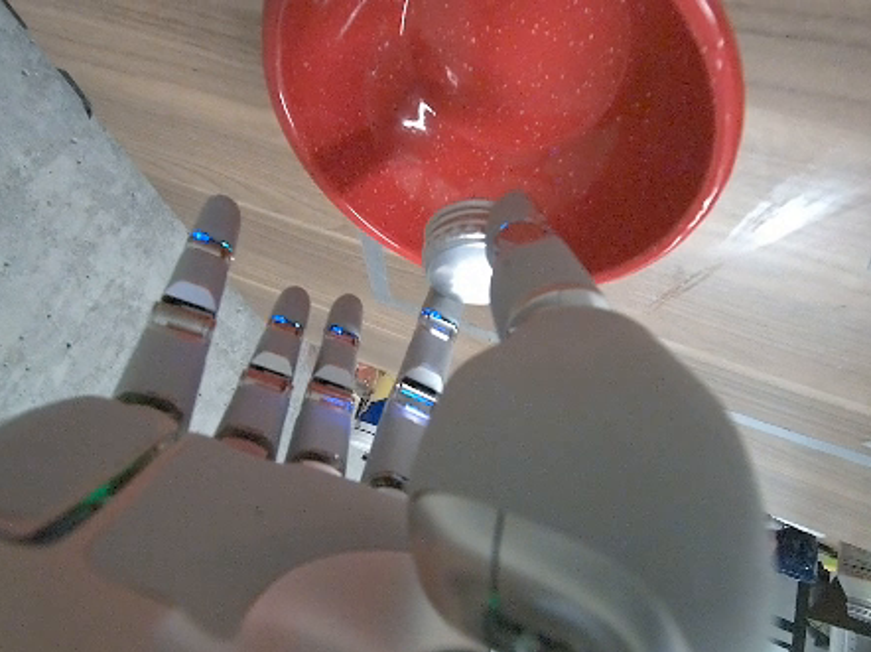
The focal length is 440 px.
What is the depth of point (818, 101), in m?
0.150
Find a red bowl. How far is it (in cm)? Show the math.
Position in the image: (641, 119)
Edges: (288, 140), (737, 140)
Size in pixels = 737 - 288 = 449 px
True size ≈ 15.6 cm
Depth = focal length · true size / size in pixels = 440 · 15.6 / 449 = 15.3 cm
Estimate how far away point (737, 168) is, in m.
0.182
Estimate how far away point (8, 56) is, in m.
0.275
